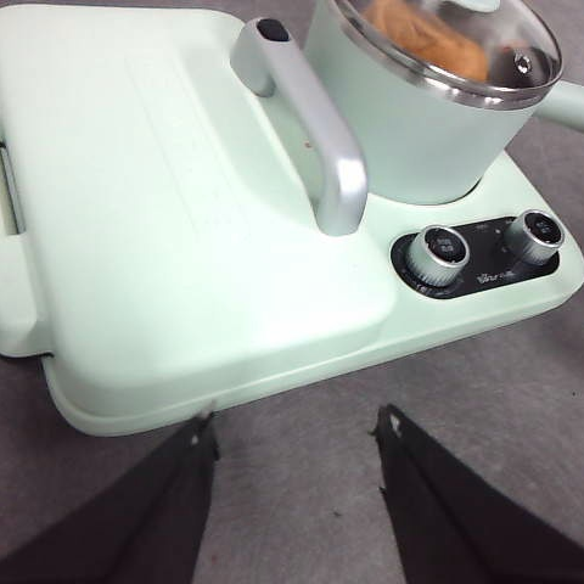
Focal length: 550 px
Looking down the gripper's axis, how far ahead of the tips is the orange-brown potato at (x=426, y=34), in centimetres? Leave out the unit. 27.1
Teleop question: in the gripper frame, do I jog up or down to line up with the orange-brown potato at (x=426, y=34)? up
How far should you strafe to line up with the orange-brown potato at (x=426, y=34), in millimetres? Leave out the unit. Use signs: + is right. +77
